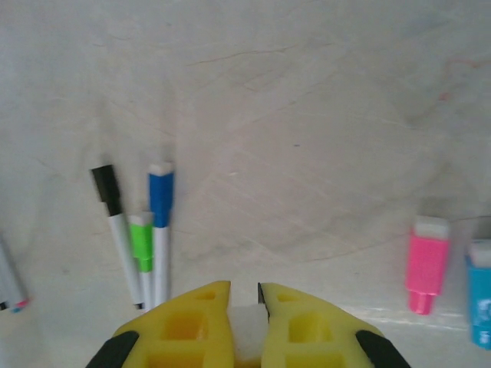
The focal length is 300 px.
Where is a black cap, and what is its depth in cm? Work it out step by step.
Pixel: (104, 175)
Edge pixels: (101, 166), (115, 215)
Span in the image = √((115 − 101)² + (215 − 166)²) = 51 px
Physical span ≈ 3.5 cm
Depth = focal length × physical span ÷ span in the image = 300 × 3.5 ÷ 51 = 20.6 cm
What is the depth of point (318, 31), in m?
0.13
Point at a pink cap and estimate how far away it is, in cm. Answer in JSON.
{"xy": [426, 262], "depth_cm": 11.8}
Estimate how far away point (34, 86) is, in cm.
23.1
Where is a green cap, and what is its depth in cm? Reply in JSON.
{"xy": [140, 222], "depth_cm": 19.4}
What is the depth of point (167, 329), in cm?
6.9
